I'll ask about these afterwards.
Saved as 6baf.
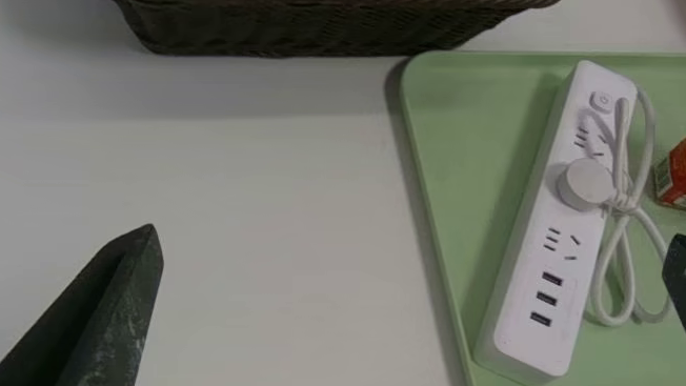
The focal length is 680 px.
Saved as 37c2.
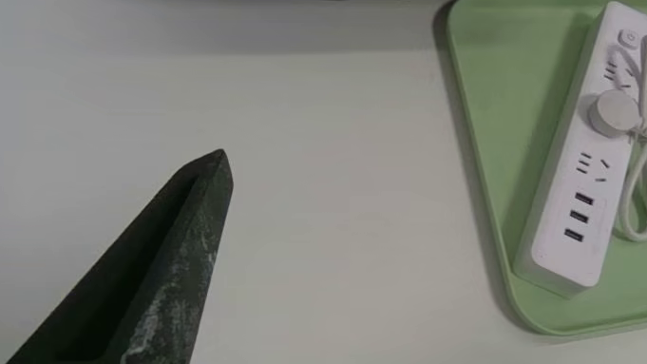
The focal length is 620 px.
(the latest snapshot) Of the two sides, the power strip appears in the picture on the right.
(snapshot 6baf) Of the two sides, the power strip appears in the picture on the right.
